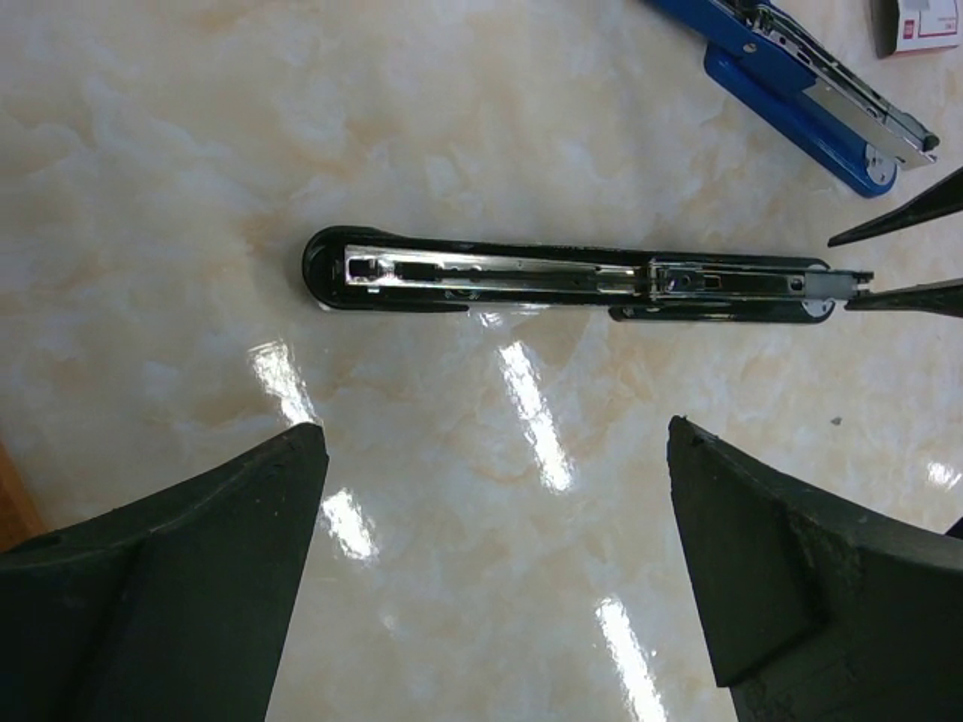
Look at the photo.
Operator: Are the gripper and the black stapler seen at (574, 280) aligned to within 1 in? Return a boolean.
Robot: False
Operator: In the direction the gripper is pointing, how far off is the blue stapler seen at (799, 92)?
Robot: It's 8.6 in.
Operator: How much more forward travel do the fingers need to be level with the black stapler seen at (574, 280)?
Robot: 3.7 in in the pointing direction.
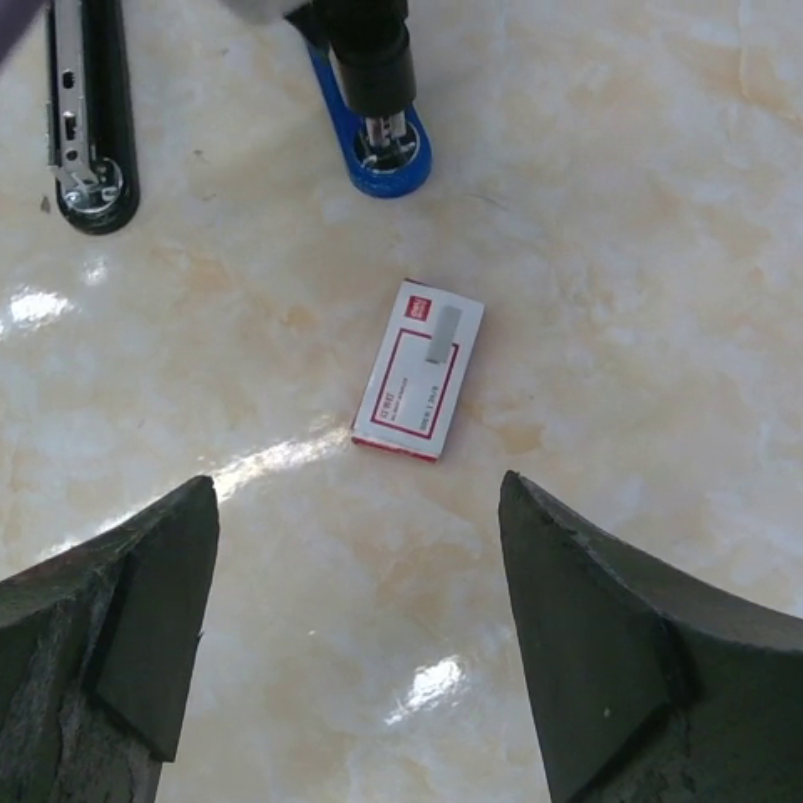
Operator: In the direction the gripper is pointing, how far off is the staples seen at (419, 370)?
Robot: It's 4.4 in.
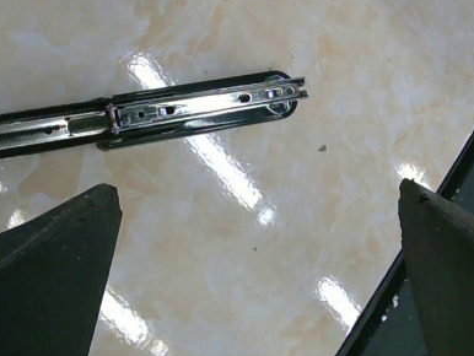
Operator: In the direction the gripper is pointing, how far off is the black stapler seen at (161, 112)?
Robot: It's 4.4 in.
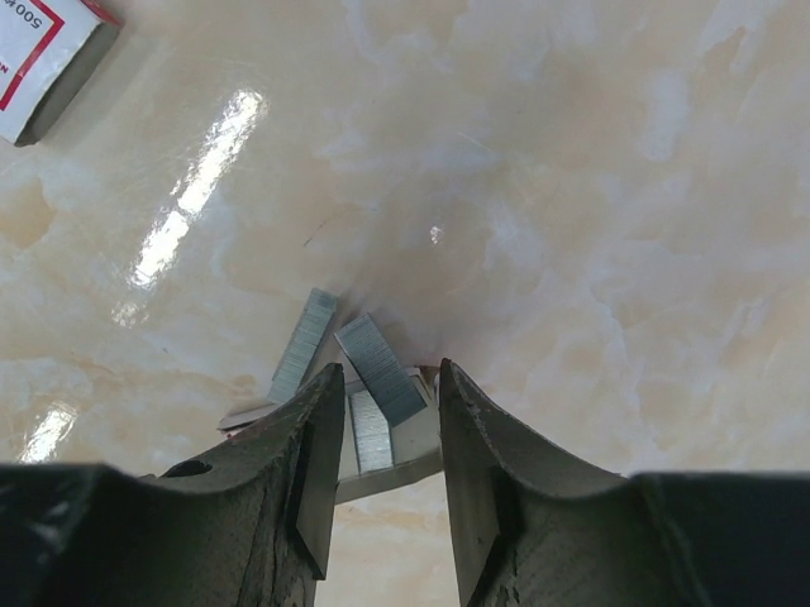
Operator: In the direction the gripper is pointing, how far off is the red label seen at (46, 52)?
Robot: It's 1.5 in.
